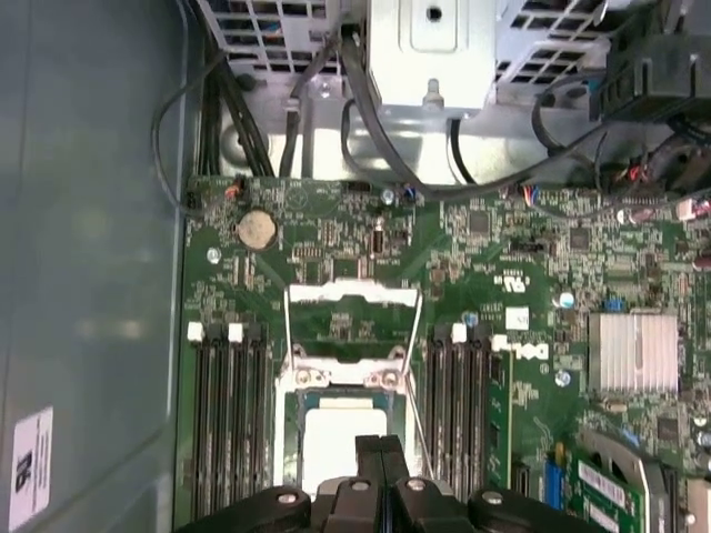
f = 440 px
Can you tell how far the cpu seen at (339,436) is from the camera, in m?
0.230 m
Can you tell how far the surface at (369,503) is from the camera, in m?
0.098 m
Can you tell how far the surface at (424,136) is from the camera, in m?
0.262 m
